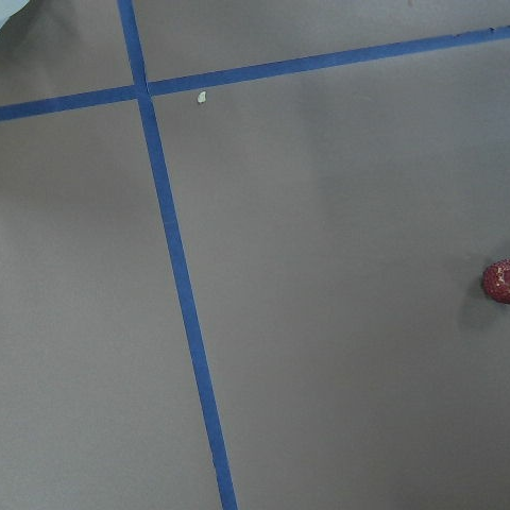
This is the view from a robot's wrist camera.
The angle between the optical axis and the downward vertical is 8 degrees.
